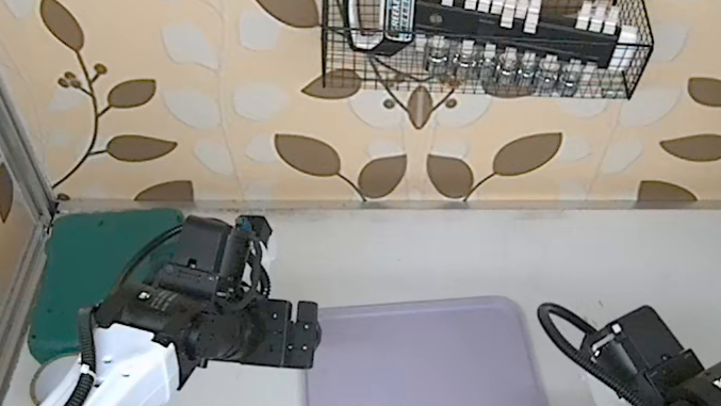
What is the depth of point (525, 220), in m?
1.218
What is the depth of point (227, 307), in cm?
69.4
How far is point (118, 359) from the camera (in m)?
0.553
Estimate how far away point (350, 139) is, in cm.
116.4
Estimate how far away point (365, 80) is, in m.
1.122
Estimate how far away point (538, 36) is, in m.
0.842
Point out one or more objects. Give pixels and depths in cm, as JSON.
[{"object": "black socket set rail", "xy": [475, 34], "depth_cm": 87.3}]
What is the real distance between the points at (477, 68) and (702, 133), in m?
0.446
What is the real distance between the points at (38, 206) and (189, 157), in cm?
26.3
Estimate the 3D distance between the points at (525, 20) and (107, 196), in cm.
73.5
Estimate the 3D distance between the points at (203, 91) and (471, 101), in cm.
38.1
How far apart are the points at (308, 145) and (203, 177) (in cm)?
17.9
